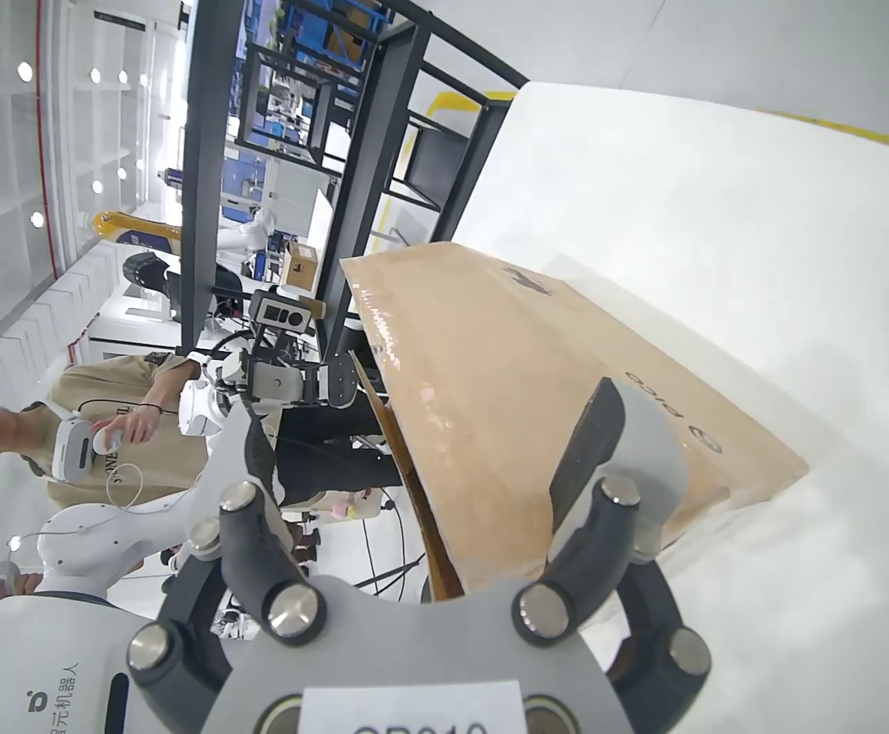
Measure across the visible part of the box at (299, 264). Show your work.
Physical span ≈ 20.8 cm
Opposite edges: (294, 286), (305, 245)
Span in pixels = √((305 - 294)² + (286 - 245)²) = 42 px
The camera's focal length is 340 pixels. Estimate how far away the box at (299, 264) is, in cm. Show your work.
Distance from the camera = focal length · physical span / span in pixels = 340 · 20.8 / 42 = 168.4 cm
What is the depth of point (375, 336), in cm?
19.5
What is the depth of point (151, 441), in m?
0.803
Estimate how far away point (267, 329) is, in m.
0.406
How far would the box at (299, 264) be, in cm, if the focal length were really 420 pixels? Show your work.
Distance from the camera = focal length · physical span / span in pixels = 420 · 20.8 / 42 = 208.0 cm
